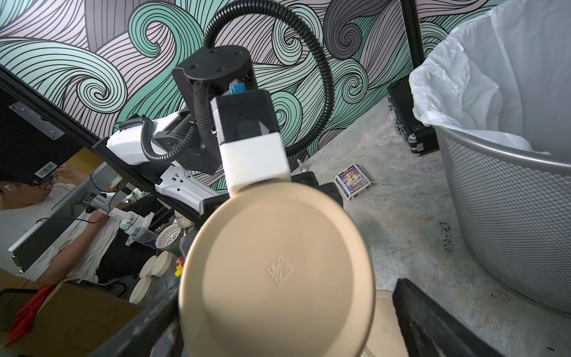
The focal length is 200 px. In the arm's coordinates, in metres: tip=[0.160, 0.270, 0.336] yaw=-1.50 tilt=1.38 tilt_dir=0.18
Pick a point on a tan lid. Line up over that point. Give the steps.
Tan lid: pixel (385, 342)
Going straight down, the gripper lands at: (292, 291)
Offset right in the image: about 0.003 m
Offset up in the image: about 0.028 m, after correcting for the viewing angle (in raw pixels, the point is below the landing spot)
Image right, in the arm's axes = (cos(yaw), sin(yaw)) = (cos(-1.50), sin(-1.50)) = (0.071, -0.997)
Image up, in the arm's axes = (-sin(yaw), cos(yaw)) = (0.997, 0.071)
Move = offset right * image right + offset up * image up = 0.003 * (0.071, -0.997) + 0.028 * (0.997, 0.071) = (0.028, -0.001) m
Target = tip + move = (0.160, 0.270) + (0.028, -0.001) = (0.188, 0.269) m
Length of the move = sqrt(0.028^2 + (-0.001)^2) = 0.028 m
Lined up already (within 0.02 m)? 0.028 >= 0.02, so no
